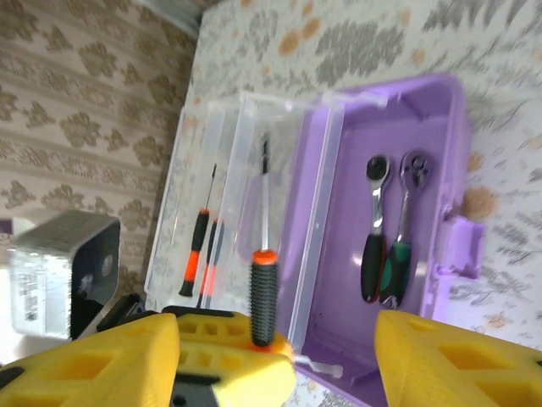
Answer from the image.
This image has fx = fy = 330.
Give the horizontal offset in the image from the fingertips to the handle at [395, 275]. Give it in mm.
=> right 113
